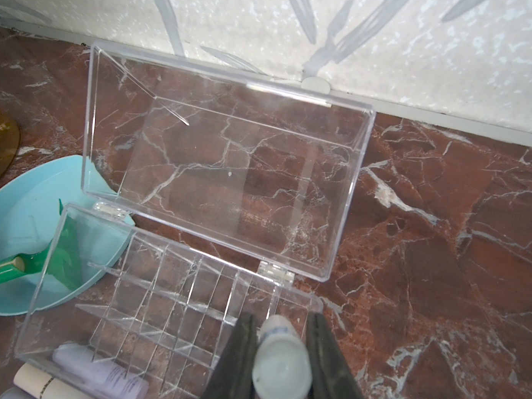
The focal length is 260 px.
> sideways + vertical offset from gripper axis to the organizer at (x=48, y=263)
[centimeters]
Left by 21.3 centimeters, then down by 8.4 centimeters.
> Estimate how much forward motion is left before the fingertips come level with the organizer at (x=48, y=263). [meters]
0.114 meters.
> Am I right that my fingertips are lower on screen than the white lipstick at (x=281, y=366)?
No.
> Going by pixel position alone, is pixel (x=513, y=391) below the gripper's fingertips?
Yes.
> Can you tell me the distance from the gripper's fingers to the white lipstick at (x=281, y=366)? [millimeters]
17 millimeters.
